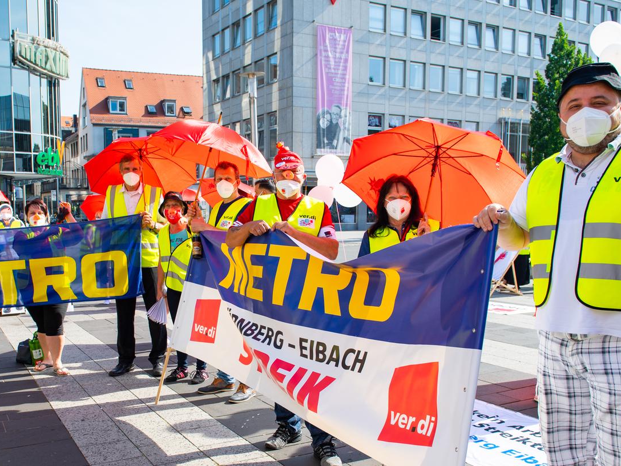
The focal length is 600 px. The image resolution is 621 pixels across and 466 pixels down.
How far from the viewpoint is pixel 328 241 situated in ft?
13.2

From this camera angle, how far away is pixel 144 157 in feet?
21.0

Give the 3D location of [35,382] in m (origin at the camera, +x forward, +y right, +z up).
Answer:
(5.61, -2.63, -1.43)

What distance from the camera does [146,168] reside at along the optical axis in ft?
21.3

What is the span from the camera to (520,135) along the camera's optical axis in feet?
150

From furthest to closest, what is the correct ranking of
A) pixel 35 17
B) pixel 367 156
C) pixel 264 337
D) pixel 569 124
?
pixel 35 17 > pixel 367 156 > pixel 264 337 > pixel 569 124

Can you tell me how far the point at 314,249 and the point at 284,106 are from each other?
3516cm

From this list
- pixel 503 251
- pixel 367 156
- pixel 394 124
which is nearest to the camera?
pixel 367 156

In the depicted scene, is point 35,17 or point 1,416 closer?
point 1,416

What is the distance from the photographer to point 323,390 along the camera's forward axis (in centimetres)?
336

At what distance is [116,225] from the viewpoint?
18.9 ft

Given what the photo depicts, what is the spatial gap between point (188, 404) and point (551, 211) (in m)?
3.52

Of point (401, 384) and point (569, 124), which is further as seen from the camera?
point (401, 384)

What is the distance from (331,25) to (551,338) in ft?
126

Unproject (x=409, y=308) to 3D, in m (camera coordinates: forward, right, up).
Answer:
(2.99, 0.49, -0.37)

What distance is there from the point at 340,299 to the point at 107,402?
2719mm

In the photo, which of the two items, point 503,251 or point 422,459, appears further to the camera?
point 503,251

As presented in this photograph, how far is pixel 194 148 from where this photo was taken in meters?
6.07

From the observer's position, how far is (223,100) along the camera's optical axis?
45.5 meters

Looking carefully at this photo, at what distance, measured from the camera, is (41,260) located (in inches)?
226

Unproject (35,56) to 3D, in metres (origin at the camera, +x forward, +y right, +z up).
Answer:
(33.90, -15.87, 10.17)

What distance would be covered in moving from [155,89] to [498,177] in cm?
6816

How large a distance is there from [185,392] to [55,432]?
4.10 feet
